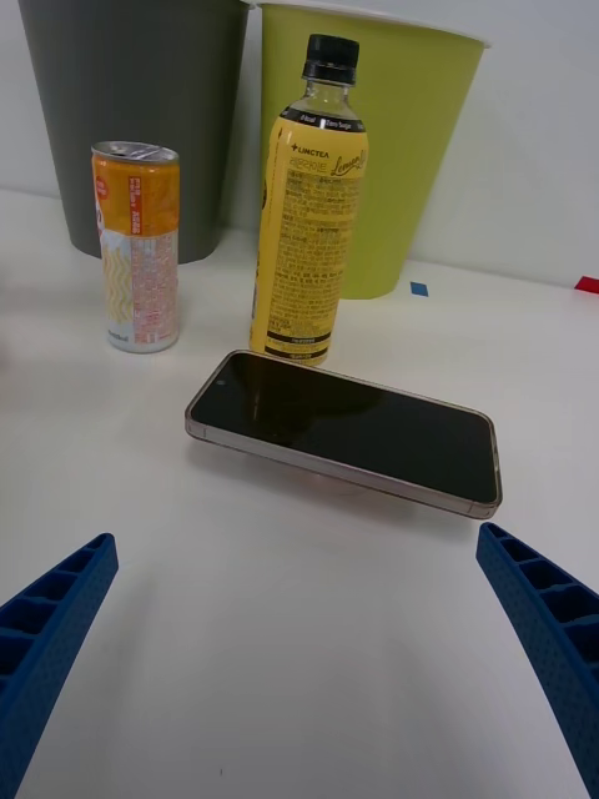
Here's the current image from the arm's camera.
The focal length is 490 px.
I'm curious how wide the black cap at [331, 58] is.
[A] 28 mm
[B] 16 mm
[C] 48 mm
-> A
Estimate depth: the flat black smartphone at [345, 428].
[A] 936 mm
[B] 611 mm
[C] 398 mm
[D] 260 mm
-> D
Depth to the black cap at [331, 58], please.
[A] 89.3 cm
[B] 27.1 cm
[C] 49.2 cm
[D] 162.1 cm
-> B
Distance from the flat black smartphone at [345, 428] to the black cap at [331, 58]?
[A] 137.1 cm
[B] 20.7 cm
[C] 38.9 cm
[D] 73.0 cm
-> B
